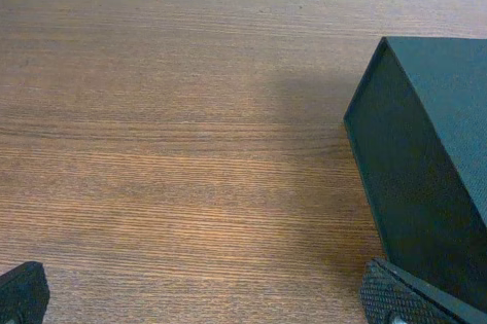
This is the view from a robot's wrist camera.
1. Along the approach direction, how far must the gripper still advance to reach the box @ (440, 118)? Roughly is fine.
The gripper's remaining advance to be level with the box @ (440, 118) is 10 centimetres.
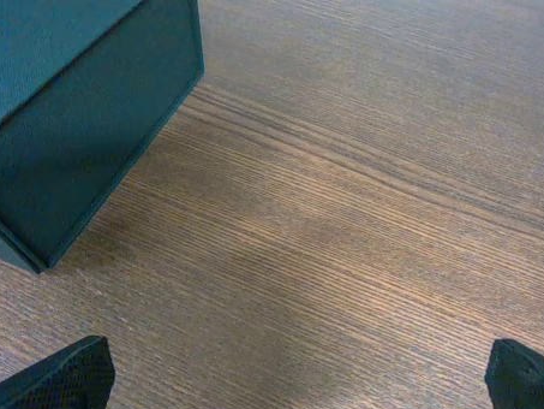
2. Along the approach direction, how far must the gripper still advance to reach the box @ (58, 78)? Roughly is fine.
The gripper's remaining advance to be level with the box @ (58, 78) is 11 centimetres.
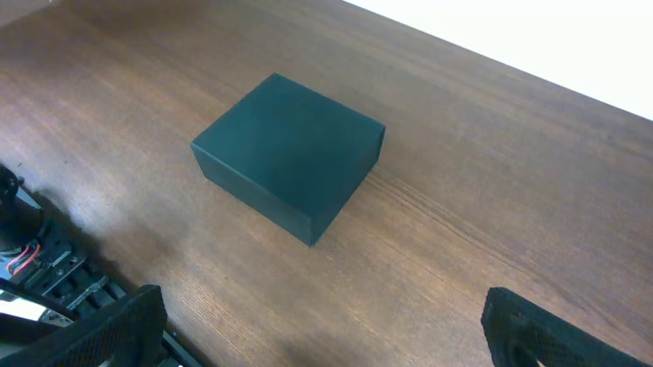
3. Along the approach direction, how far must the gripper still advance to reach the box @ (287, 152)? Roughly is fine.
The gripper's remaining advance to be level with the box @ (287, 152) is 35 centimetres.
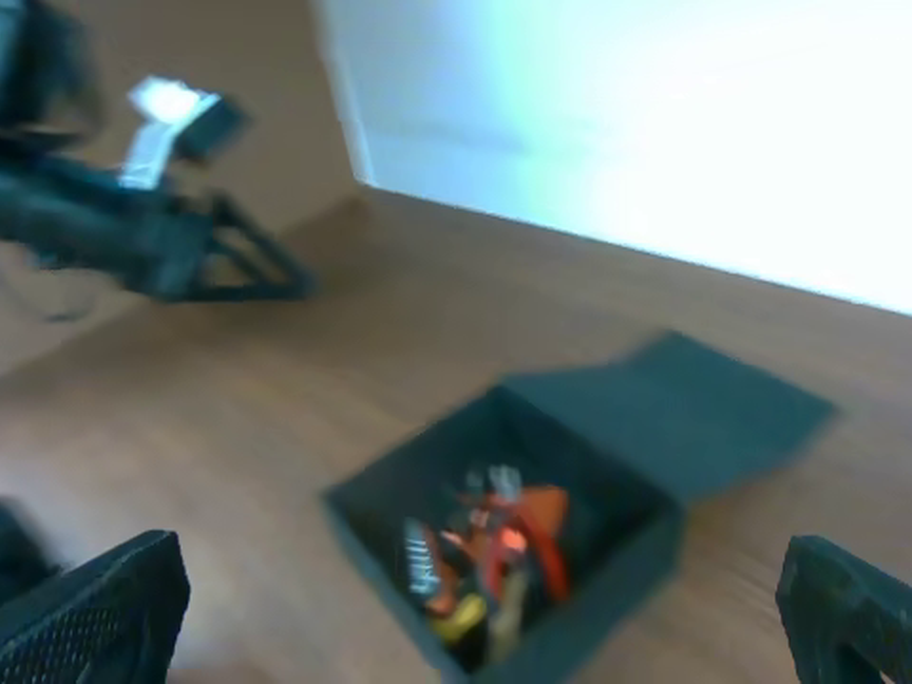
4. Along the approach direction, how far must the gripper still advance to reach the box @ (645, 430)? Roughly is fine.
The gripper's remaining advance to be level with the box @ (645, 430) is 35 centimetres.
